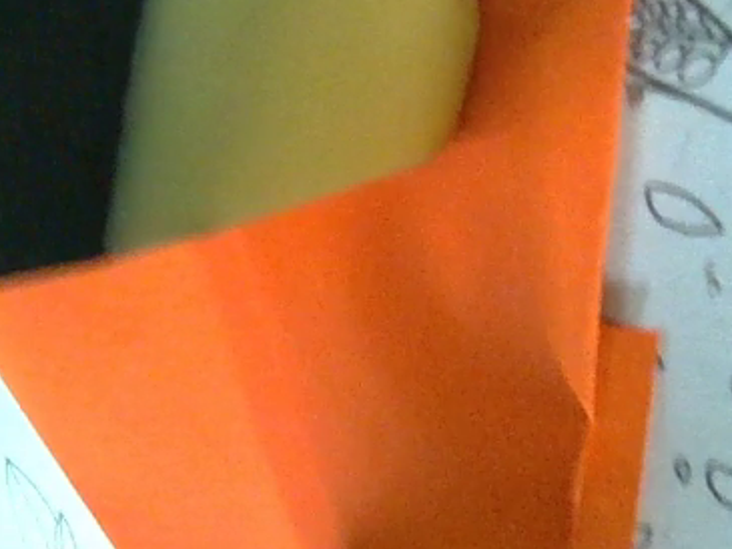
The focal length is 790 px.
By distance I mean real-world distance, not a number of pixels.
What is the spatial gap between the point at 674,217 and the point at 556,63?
16mm

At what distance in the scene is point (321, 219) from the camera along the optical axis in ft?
0.275

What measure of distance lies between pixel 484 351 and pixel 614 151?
0.070ft

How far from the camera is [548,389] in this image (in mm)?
72

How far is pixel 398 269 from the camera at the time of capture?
0.079 metres

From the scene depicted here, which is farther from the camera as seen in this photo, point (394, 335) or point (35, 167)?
point (394, 335)

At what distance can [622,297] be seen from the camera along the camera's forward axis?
0.070 meters

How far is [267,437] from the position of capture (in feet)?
0.307

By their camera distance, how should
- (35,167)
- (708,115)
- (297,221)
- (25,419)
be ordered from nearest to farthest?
(35,167), (708,115), (297,221), (25,419)

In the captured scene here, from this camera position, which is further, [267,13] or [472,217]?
[472,217]

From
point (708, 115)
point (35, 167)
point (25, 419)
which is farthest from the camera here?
point (25, 419)

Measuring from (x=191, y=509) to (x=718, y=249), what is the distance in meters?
0.073

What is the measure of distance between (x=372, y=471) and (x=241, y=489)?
0.022 metres

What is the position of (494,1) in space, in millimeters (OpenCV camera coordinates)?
(11, -24, 71)

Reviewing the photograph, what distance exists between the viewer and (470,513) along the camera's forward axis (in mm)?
78

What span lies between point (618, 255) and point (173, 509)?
69mm

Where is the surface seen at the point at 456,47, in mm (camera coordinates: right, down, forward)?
(8, -19, 69)

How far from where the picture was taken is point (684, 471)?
0.068 meters

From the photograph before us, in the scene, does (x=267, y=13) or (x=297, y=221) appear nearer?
(x=267, y=13)

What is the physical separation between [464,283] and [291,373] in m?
0.025

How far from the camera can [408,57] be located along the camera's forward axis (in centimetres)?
6.2

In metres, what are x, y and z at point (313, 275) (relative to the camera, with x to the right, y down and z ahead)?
(-0.006, 0.000, 0.085)

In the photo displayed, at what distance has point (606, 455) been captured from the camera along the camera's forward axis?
2.76 inches
